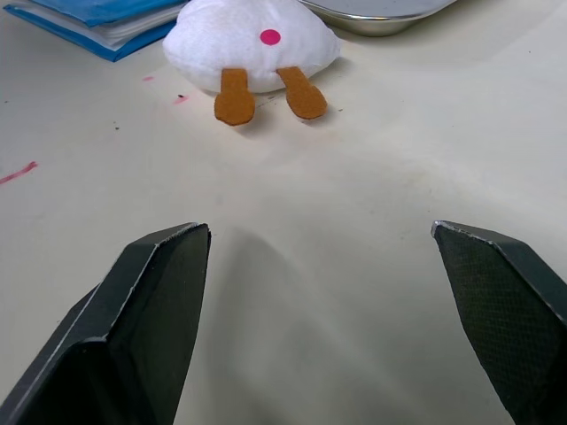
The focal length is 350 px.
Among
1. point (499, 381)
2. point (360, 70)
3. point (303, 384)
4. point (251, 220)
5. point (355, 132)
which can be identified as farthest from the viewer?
point (360, 70)

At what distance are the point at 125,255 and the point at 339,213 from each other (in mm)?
88

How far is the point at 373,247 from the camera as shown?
12.6 cm

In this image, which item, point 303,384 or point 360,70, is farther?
point 360,70

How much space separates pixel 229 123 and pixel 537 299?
0.420 feet

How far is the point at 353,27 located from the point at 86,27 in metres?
0.18

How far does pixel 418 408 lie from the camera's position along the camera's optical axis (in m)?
0.09

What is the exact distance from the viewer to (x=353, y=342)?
104 millimetres

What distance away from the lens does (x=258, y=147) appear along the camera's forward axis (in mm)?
168

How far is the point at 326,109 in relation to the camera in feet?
0.58

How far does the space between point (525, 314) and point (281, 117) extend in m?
0.14

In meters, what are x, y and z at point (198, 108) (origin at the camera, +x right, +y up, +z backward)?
(-0.047, 0.056, -0.193)

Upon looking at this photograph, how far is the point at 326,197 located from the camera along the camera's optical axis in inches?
5.65

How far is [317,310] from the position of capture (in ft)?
0.37

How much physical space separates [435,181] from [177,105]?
142 mm

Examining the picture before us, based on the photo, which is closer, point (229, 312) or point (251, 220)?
point (229, 312)

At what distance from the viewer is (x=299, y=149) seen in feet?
0.54

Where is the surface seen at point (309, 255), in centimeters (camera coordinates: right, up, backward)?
(1.0, -1.6, -12.5)

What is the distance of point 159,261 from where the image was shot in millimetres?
68

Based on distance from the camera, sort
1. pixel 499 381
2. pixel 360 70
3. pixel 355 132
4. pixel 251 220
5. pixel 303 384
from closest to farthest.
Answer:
pixel 499 381 < pixel 303 384 < pixel 251 220 < pixel 355 132 < pixel 360 70

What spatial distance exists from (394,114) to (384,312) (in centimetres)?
10.9

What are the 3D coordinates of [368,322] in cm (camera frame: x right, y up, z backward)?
(2.6, -3.5, -10.7)

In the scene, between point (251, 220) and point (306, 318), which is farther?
point (251, 220)
